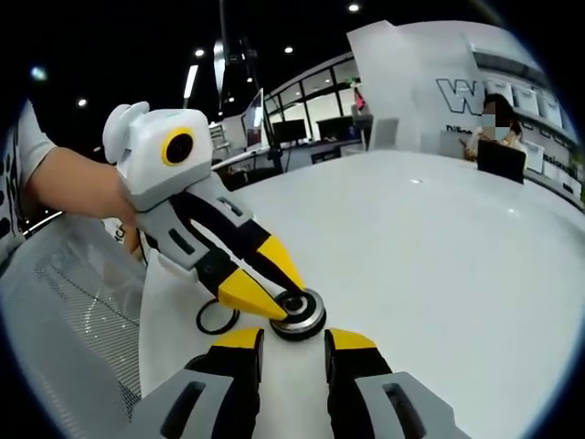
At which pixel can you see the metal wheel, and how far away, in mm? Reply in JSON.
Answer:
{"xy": [300, 311], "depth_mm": 129}

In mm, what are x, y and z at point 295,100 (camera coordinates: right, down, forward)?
(24, -2931, 3551)

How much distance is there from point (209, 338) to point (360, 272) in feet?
0.505

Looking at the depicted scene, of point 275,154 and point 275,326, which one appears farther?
point 275,154

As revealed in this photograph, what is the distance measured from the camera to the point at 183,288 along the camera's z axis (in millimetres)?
203

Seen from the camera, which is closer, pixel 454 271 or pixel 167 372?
pixel 167 372

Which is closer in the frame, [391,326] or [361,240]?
[391,326]

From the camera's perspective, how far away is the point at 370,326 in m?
0.125

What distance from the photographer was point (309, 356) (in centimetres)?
11.4

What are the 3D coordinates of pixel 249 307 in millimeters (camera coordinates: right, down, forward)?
(-29, 48, 115)

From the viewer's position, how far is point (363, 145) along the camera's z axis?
7.020 ft

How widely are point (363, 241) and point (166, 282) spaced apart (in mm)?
268

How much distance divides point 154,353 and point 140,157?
16.7 centimetres

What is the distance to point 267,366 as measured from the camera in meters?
0.111

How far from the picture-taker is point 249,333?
97 millimetres

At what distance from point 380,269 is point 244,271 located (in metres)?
0.131

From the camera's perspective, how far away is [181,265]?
110mm

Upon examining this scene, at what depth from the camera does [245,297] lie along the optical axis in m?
0.114

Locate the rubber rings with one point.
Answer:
(215, 318)
